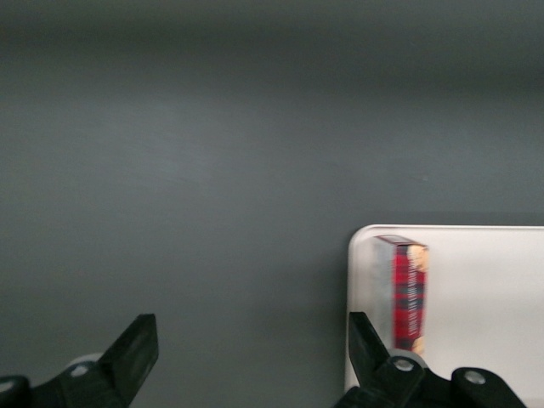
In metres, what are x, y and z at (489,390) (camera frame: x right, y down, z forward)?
(0.059, 0.050, 0.090)

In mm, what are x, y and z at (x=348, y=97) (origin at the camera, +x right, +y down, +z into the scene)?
(104, -157, 465)

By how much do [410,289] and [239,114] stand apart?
12.52 inches

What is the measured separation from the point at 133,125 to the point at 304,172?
0.246m

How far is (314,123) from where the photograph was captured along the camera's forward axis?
0.465m

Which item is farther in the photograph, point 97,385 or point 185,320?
point 185,320

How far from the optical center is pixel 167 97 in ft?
1.500

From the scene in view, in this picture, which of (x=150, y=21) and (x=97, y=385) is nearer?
(x=97, y=385)

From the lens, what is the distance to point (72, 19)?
45.1 cm

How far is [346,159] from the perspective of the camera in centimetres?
46.7

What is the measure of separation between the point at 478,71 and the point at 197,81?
15.80 inches

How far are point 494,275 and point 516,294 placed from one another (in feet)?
0.144

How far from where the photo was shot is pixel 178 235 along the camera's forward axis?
1.513ft

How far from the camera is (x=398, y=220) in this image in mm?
471

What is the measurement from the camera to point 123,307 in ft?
1.519

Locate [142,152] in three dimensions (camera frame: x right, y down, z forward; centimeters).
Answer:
(-18.3, -7.8, 45.6)

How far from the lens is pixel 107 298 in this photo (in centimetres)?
46.1

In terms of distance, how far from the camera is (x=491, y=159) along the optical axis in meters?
0.473

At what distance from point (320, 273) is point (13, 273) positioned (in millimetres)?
428

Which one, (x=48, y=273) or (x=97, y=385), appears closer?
(x=97, y=385)

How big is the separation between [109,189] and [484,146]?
0.535 meters
